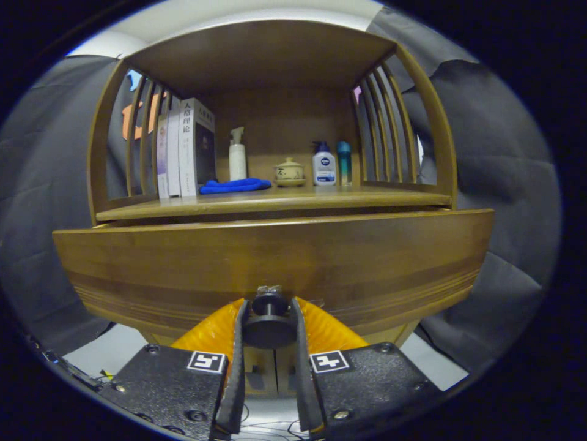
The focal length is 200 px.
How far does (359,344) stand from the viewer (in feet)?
0.240

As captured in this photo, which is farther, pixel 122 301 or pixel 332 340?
pixel 122 301

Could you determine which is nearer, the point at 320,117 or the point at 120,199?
the point at 120,199

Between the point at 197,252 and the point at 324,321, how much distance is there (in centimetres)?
10.0

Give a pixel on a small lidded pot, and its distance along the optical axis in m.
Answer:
(289, 173), 0.465 m

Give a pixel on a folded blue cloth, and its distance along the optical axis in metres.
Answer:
(235, 185), 0.398 metres

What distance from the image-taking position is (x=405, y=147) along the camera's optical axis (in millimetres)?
336

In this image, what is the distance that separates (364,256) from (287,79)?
0.574 metres

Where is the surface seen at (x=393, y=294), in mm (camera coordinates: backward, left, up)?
(-152, -95, -77)

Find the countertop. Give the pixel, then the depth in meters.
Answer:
[377, 197], 0.206 meters

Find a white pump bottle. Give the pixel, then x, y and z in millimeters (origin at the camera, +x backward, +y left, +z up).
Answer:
(324, 166), at (-509, -87, 167)

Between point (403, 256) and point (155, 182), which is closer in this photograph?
point (403, 256)

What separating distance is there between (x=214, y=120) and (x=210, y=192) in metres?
0.290

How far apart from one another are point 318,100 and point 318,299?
60.5 cm

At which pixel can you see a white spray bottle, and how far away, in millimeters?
(238,156), 474 millimeters

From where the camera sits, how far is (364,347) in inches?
2.50

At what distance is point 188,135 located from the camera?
13.42 inches

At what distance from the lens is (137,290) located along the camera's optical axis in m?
0.126

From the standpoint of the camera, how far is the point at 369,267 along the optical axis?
0.465 ft

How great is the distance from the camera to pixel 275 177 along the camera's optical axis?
0.491m

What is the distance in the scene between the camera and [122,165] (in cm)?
67.0

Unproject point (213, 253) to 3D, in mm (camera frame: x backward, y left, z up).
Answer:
(-126, 55, -26)

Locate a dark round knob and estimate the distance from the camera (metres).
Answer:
(269, 322), 0.095 metres
